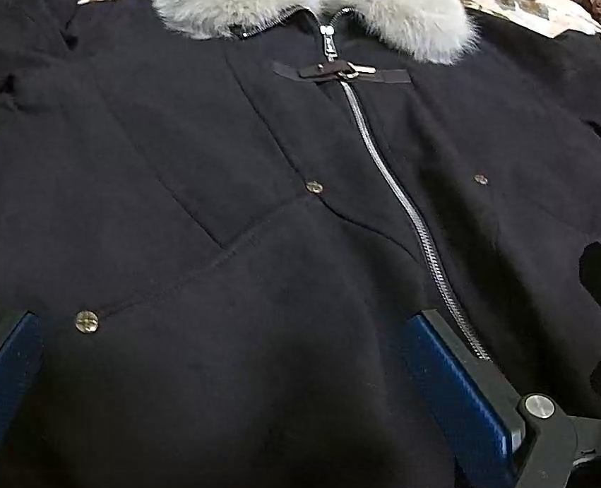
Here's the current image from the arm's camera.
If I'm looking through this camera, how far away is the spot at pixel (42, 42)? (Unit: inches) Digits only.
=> 9.8
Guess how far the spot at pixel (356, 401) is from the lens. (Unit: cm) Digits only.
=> 16.0
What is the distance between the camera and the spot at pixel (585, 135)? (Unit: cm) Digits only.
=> 33.5
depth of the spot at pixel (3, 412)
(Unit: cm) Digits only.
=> 7.7
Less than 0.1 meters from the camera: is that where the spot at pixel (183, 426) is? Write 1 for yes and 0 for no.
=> 0
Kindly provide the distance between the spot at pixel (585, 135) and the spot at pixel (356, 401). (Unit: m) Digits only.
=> 0.339
